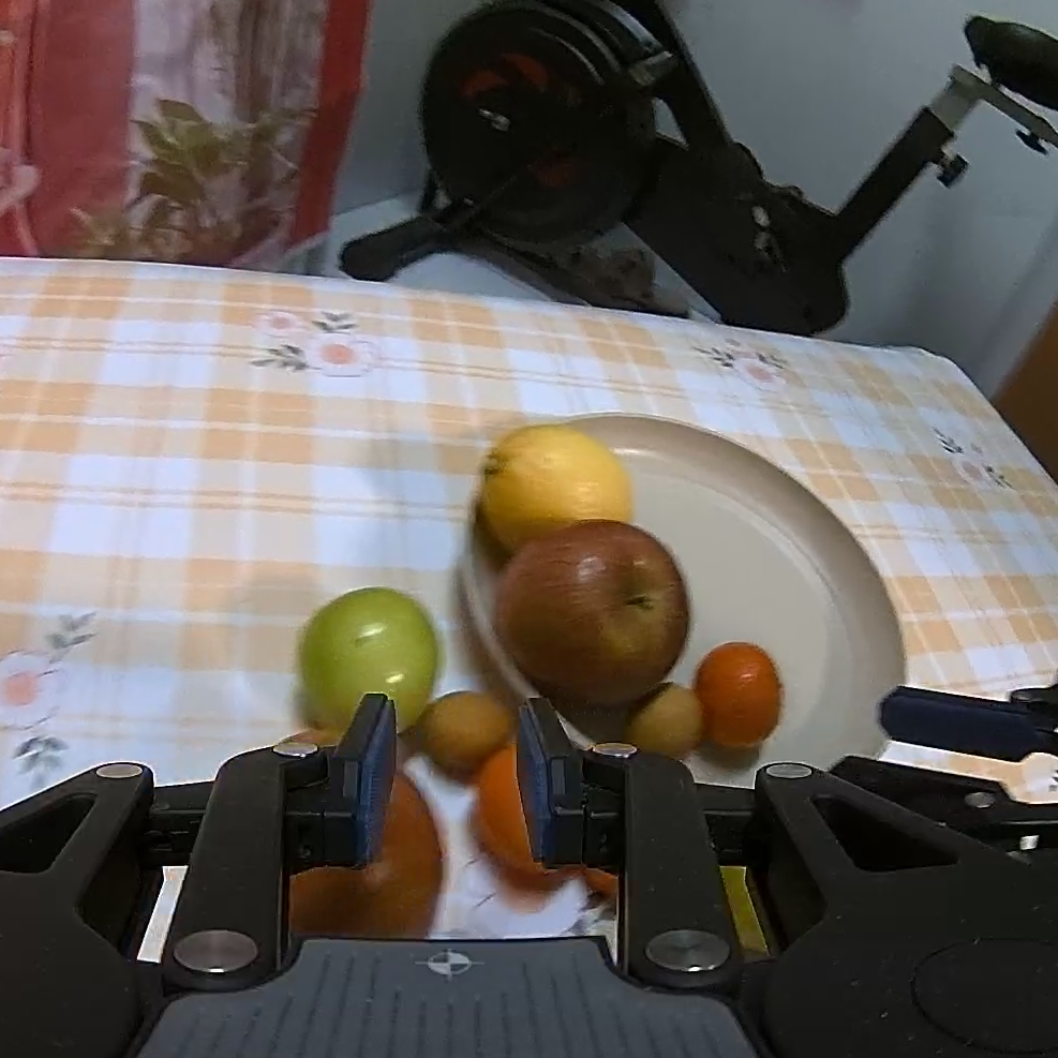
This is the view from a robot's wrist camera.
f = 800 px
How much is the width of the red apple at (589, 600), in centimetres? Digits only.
6.3

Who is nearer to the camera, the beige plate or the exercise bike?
beige plate

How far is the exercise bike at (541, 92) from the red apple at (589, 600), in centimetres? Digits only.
122.6

